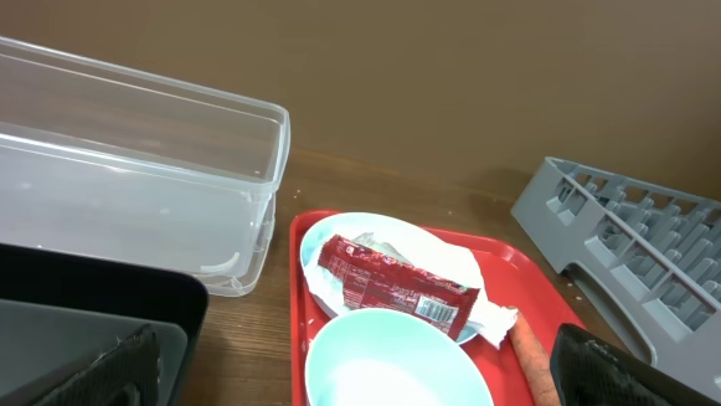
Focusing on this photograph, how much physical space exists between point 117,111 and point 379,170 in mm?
358

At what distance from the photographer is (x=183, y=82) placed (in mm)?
403

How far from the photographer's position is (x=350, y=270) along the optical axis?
336mm

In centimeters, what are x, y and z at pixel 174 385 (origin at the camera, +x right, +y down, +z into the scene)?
(-10.8, 10.6, 23.2)

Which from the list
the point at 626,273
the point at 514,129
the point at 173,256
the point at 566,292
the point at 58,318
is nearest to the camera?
the point at 58,318

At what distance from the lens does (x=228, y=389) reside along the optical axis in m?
0.26

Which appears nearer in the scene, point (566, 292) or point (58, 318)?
point (58, 318)

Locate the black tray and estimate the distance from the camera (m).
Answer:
[73, 313], 0.269 m

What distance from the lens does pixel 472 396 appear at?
26.3 centimetres

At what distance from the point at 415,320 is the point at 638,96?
0.59m

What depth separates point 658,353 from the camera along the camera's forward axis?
0.38 m

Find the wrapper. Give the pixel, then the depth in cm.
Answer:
(395, 282), 32.9 cm

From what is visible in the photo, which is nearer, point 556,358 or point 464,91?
point 556,358

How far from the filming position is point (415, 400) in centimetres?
28.1

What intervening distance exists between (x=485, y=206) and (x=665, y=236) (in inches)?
10.53

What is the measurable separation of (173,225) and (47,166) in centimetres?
8.4

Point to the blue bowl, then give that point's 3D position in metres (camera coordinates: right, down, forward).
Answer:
(389, 369), at (0.021, 0.121, 0.293)

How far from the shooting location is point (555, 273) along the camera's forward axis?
515 mm

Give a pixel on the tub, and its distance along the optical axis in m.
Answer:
(123, 190), 0.268 m

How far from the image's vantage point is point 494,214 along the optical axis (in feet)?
2.02

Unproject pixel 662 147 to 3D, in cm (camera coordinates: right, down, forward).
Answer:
(52.2, -9.7, 69.2)
